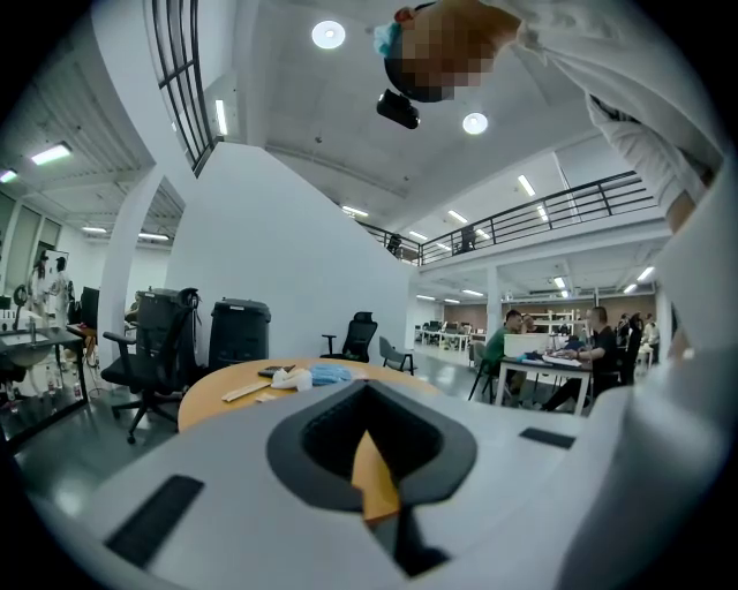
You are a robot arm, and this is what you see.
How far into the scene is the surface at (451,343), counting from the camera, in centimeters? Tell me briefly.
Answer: The surface at (451,343) lies at roughly 724.2 cm from the camera.
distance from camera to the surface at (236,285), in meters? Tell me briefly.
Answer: The surface at (236,285) sits 1.871 m from the camera.
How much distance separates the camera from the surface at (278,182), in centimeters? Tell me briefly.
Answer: The depth of the surface at (278,182) is 221.0 cm.
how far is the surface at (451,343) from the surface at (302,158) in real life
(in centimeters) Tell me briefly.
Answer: The real-world distance between the surface at (302,158) and the surface at (451,343) is approximately 921.9 cm.
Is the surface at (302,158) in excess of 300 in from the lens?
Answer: no
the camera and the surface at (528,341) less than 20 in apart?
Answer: no
